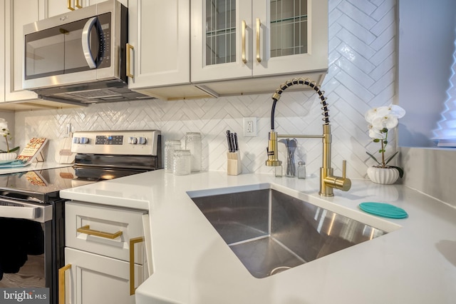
Find out if the gold pull-down faucet at pixel (325, 138) is farther than 53 cm from the camera
True or false? True
Which one's further back, the point at (306, 156) or the white ceramic planter at pixel (382, 175)? The point at (306, 156)
Estimate the camera's range to the coiled faucet spring at pixel (303, 83). In cm, please. About 79.3 cm
